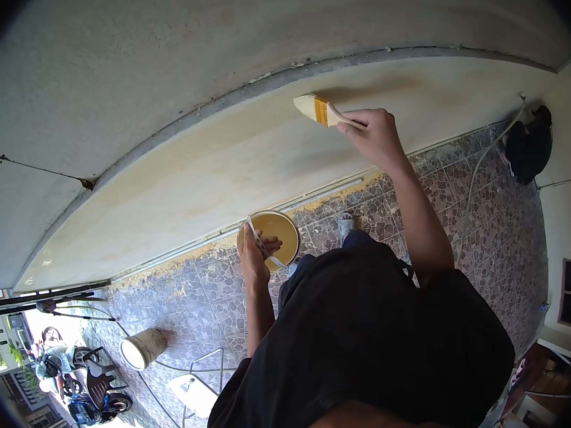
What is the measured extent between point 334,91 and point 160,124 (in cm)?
34.6

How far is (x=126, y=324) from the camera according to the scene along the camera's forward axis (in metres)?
1.605

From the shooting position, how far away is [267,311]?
1.410 feet

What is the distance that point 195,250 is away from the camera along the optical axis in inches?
61.72

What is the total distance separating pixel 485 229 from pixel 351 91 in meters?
1.763

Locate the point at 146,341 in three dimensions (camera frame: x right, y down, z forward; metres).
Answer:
(-1.158, 1.063, 1.325)

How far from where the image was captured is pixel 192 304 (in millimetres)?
1511

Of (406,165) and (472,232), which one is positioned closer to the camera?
(406,165)

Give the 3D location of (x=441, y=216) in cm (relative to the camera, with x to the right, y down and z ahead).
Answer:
(114.4, 1.8, 131.4)

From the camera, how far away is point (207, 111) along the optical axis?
0.345 m

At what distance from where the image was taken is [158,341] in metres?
1.467

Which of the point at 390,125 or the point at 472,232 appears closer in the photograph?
the point at 390,125

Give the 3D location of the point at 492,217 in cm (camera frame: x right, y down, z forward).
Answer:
(169.9, 2.8, 120.2)

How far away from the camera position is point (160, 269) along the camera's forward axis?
5.200ft

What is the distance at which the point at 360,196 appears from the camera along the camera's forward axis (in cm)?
143.2

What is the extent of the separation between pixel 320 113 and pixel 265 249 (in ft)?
1.052

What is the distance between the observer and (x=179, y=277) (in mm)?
1560

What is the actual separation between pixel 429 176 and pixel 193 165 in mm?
1554

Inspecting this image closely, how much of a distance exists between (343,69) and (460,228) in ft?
5.238

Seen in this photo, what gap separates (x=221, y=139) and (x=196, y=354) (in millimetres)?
1842
